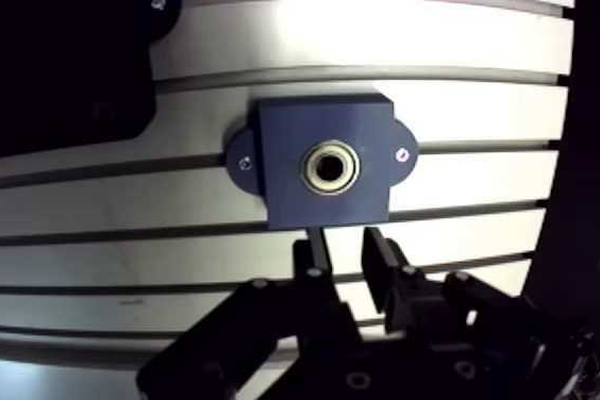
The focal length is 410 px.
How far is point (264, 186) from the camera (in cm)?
23.8
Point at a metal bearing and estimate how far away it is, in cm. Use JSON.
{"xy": [330, 164], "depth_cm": 23.1}
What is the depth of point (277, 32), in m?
0.22
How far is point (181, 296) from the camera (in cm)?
30.1
